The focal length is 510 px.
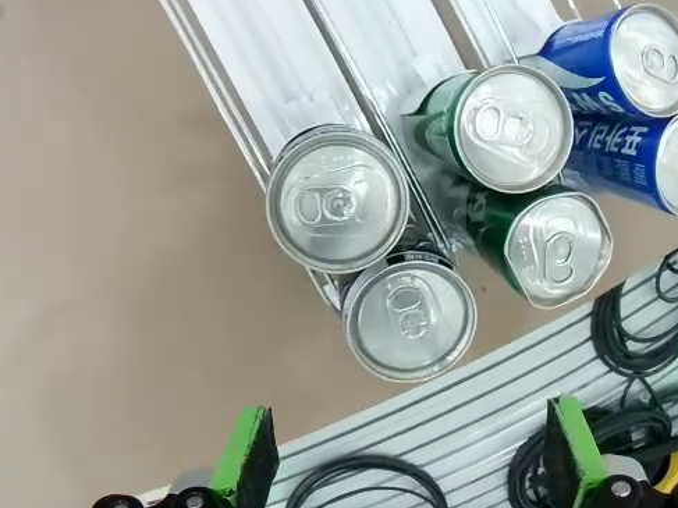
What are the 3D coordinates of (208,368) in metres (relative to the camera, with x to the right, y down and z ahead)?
(-0.098, 0.086, 0.365)

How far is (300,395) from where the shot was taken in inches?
14.68

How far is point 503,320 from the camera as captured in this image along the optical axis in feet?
1.187

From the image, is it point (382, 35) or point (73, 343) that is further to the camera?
point (73, 343)

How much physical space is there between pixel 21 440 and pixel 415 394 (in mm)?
410

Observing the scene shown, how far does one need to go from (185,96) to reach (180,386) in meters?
0.215

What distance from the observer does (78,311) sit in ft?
1.148

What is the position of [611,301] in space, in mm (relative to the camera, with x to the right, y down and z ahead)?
(301, 51, 500)

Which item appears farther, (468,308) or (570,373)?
(570,373)

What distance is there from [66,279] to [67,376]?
86 millimetres

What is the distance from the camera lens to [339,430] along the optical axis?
1.790 ft

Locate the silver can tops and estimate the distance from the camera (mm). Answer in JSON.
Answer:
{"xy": [337, 201], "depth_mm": 185}

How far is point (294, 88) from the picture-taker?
0.306m

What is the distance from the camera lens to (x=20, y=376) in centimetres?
36.5

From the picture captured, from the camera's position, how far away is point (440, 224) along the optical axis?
0.331 meters

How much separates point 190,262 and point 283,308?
73 millimetres

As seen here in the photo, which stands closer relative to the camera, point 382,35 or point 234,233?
point 382,35

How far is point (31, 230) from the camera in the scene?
1.090ft
